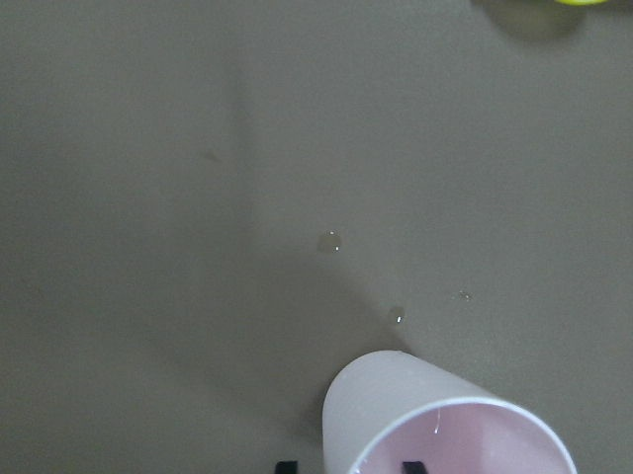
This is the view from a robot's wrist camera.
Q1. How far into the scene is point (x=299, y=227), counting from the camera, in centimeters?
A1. 20.5

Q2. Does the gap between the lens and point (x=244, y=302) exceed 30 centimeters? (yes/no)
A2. no

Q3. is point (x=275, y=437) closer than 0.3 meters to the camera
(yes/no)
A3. yes

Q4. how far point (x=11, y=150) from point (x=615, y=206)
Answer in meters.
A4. 0.275

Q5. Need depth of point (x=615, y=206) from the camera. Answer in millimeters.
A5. 226

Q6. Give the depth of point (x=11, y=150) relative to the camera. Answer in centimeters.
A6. 18.7

